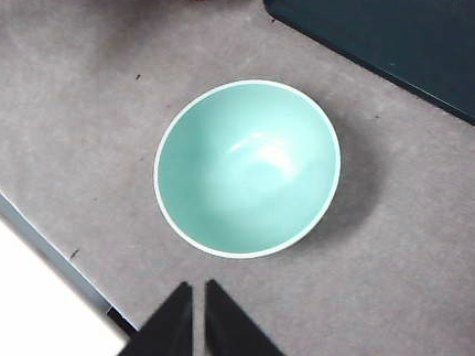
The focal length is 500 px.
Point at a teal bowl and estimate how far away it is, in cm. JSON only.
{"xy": [247, 168], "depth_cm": 37.1}
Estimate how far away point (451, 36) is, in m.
0.36
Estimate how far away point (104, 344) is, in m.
0.36
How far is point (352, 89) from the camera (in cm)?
36.9
